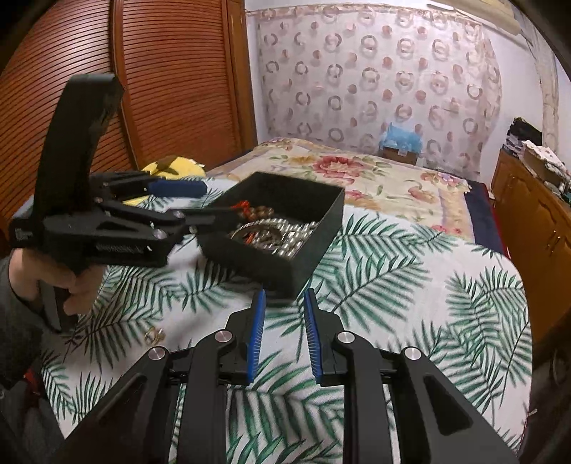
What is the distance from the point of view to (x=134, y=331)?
0.176 m

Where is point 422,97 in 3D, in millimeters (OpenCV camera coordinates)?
(1166, -1211, 1287)

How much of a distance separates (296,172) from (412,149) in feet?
3.933

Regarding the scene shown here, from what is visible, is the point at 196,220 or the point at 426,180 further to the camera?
the point at 426,180

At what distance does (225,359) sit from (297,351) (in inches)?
4.34

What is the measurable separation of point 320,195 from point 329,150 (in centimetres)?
119.2

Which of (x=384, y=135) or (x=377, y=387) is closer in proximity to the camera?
(x=377, y=387)

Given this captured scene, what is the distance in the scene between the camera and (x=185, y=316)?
0.193m

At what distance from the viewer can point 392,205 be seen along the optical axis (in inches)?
31.88

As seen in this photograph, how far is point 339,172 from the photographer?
3.478ft

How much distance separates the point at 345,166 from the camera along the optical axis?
1113 mm

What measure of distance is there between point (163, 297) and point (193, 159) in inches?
40.90

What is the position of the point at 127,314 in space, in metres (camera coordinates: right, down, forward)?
(-0.178, 0.084, 0.192)

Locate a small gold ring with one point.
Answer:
(153,336)

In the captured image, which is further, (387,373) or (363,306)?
(363,306)

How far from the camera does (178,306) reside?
0.202m

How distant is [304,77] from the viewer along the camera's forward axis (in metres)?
1.646

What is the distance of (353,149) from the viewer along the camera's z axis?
1902 mm
